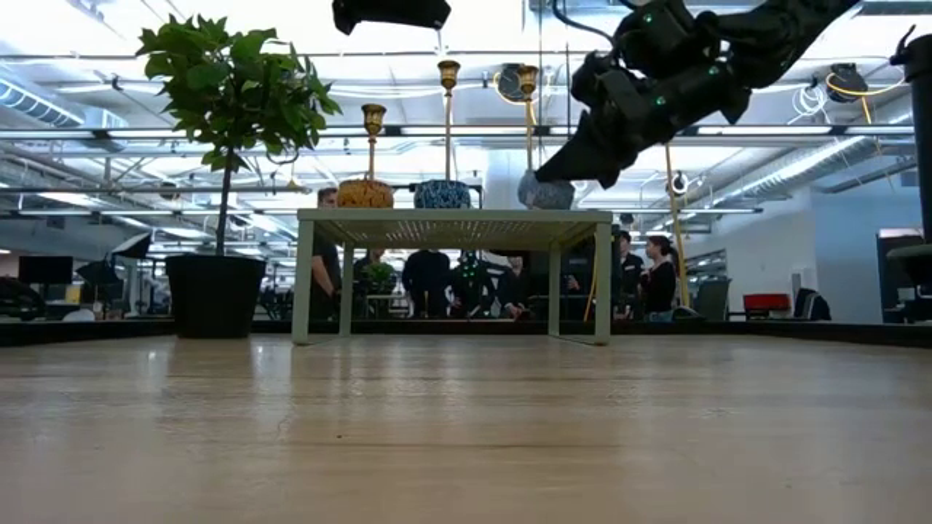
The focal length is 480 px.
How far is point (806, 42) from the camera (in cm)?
44.5
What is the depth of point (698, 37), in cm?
47.9
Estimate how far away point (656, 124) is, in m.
0.467
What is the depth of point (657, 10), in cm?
48.6
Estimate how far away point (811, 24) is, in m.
0.425
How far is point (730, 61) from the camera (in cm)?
47.6
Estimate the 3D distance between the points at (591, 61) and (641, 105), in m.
0.099
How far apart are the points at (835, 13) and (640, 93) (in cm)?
21.5
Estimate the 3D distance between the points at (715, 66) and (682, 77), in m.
0.032
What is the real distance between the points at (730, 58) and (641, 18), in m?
0.097
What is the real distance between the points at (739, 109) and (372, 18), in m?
0.358
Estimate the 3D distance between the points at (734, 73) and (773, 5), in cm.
6.4
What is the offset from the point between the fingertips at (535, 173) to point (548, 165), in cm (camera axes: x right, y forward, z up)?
1.2, -0.9, 0.7
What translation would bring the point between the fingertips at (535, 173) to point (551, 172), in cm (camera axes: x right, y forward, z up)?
1.5, -1.1, -0.1
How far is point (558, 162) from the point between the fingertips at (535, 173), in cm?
2.7
